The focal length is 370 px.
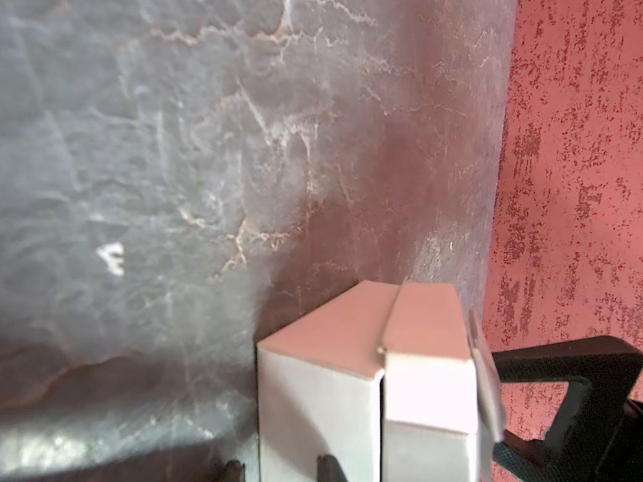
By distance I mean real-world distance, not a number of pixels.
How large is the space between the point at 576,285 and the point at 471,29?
0.399 m

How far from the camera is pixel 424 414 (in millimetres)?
85

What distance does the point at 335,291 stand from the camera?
138mm

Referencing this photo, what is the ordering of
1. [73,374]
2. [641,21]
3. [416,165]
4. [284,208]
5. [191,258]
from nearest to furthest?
[73,374]
[191,258]
[284,208]
[416,165]
[641,21]

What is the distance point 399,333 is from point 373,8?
0.372 feet

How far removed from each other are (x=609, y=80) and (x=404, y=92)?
489mm

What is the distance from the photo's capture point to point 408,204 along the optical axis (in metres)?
0.208

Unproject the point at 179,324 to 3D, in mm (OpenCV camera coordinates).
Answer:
(-30, 16, 74)

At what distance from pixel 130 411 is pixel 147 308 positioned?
0.018m

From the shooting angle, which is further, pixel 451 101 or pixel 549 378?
pixel 451 101

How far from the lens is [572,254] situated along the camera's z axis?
1.816 feet

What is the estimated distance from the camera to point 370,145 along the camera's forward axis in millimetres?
155

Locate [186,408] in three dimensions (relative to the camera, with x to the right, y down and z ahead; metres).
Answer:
(-0.030, 0.034, 0.077)

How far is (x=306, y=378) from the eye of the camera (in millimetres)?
90

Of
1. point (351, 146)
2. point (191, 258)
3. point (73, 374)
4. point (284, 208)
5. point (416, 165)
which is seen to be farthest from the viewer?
point (416, 165)

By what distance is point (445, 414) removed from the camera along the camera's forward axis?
85 millimetres

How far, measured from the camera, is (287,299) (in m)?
0.111

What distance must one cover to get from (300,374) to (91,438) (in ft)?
0.153

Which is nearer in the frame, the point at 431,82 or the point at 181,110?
the point at 181,110

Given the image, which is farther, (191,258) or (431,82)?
(431,82)

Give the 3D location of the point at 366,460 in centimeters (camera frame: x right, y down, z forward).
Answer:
(1.0, 4.8, 8.6)

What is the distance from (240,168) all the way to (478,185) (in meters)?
0.376

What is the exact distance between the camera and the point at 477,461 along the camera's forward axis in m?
0.085
